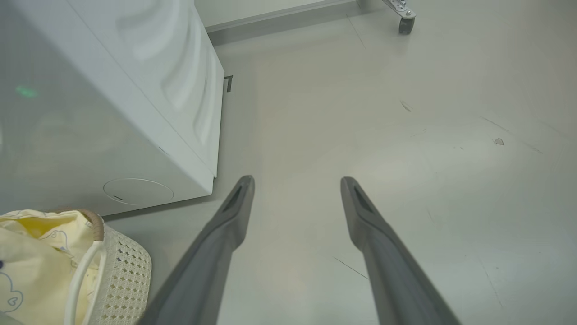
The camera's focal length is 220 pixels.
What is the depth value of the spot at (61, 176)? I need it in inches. Relative to the camera, the spot at (61, 176) sits at a depth of 12.9 in.
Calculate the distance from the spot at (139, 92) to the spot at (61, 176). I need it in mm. The spot at (61, 176) lies at a distance from the spot at (139, 92) of about 195 mm.
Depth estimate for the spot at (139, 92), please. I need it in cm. Measured from the camera, the spot at (139, 92) is 28.4 cm away.
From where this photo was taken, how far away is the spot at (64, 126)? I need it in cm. The estimated depth of the spot at (64, 126) from the camera is 25.9 cm.
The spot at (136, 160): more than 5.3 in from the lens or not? yep
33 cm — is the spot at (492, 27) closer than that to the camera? nope
